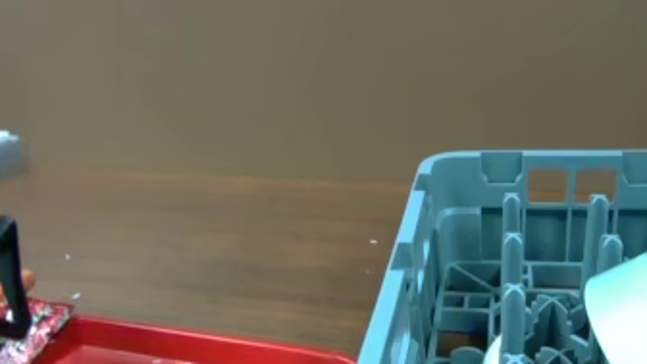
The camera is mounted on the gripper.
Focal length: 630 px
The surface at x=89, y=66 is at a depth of 74.2 centimetres.
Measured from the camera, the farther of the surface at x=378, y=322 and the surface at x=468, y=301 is the surface at x=468, y=301.
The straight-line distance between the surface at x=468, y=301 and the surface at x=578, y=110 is 25.0 centimetres.
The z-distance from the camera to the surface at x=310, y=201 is 63.5 centimetres.
